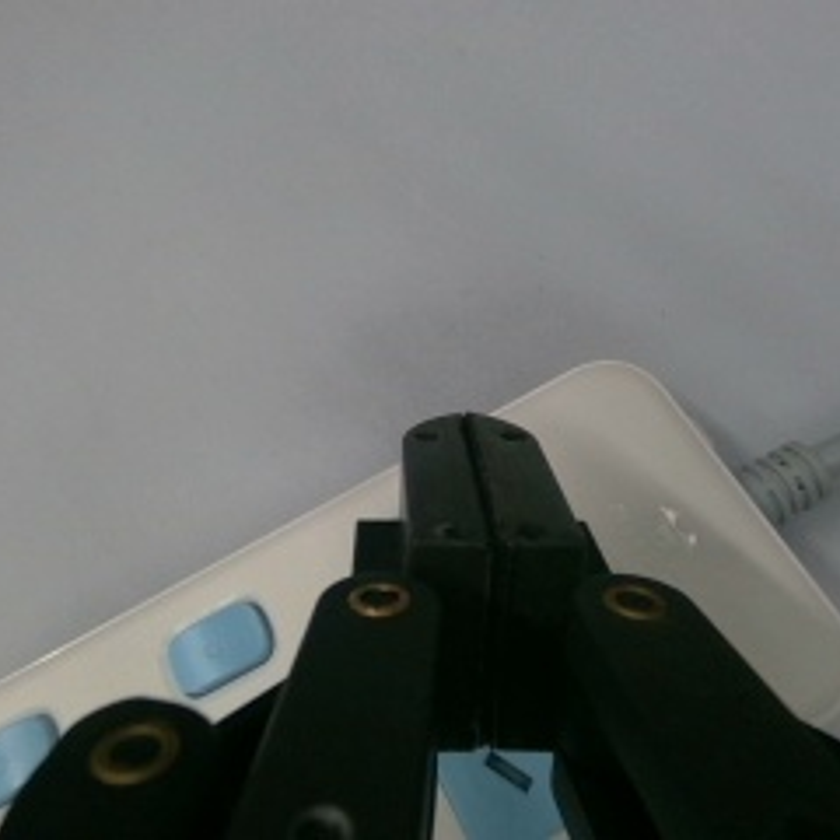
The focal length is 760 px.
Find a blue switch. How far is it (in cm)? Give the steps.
Pixel: (222, 645)
Edges: (175, 670), (266, 625)
Span in pixels = √((266 - 175)² + (670 - 625)²) = 102 px
Real span ≈ 1.8 cm
Depth = focal length × real span / span in pixels = 760 × 1.8 / 102 = 13.4 cm
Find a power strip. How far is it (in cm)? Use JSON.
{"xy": [680, 530], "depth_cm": 12.6}
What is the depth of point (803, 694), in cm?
11.4
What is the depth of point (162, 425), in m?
0.190
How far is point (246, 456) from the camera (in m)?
0.181
